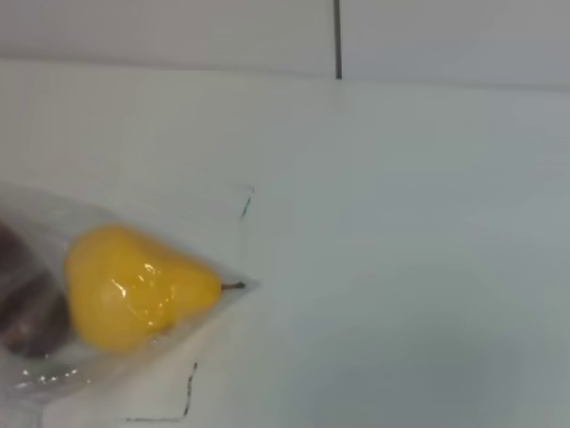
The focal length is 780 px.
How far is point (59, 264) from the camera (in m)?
0.56
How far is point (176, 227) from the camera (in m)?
0.58
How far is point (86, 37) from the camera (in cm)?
72.5
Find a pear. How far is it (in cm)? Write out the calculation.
Location: (131, 287)
Edge pixels: (70, 313), (180, 253)
Size in pixels = sqrt((180 - 70)**2 + (313 - 253)**2) = 125 px
Real size ~ 7.5 cm
Depth = focal length * real size / size in pixels = 780 * 7.5 / 125 = 46.8 cm
